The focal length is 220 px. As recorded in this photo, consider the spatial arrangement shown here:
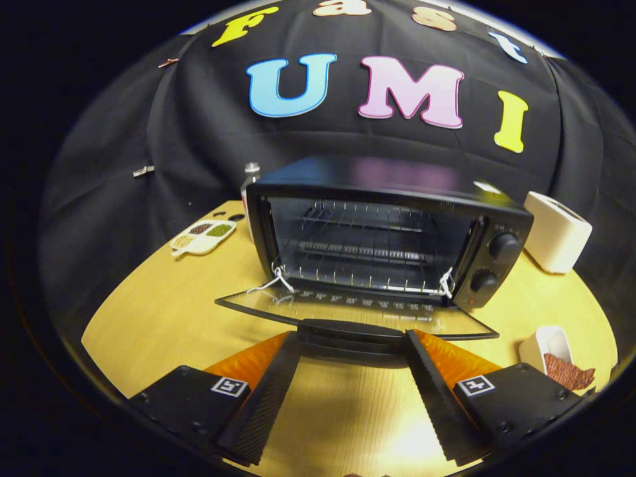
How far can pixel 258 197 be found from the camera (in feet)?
0.77

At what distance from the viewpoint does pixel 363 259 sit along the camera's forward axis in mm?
347

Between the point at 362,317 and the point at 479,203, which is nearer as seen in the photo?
the point at 479,203

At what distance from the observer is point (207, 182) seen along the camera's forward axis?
738 mm

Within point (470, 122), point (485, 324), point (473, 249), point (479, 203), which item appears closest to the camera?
point (479, 203)

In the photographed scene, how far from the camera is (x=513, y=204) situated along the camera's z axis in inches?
6.79

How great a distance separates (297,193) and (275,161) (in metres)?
0.56

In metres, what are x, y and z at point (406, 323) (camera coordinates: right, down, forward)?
(0.119, 0.136, 0.260)

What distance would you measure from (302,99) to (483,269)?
0.73 metres

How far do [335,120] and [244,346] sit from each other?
727mm

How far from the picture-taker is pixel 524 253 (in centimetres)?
37.5

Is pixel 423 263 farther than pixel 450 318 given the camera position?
Yes

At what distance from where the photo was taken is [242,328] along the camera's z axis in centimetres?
27.3

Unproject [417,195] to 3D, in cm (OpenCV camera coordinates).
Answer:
(9.3, -4.8, 18.7)

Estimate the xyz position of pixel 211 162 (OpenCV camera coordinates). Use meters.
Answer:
(-0.410, -0.323, 0.697)

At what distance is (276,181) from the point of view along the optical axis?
23.4cm

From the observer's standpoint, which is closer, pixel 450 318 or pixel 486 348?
pixel 486 348

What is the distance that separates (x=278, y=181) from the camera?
0.23m

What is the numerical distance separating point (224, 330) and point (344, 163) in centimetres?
33.3

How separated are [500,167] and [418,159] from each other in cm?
34.8

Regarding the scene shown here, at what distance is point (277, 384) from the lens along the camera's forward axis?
3.32 inches

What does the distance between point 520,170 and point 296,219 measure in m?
0.89

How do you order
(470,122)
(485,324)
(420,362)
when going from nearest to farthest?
(420,362) < (485,324) < (470,122)
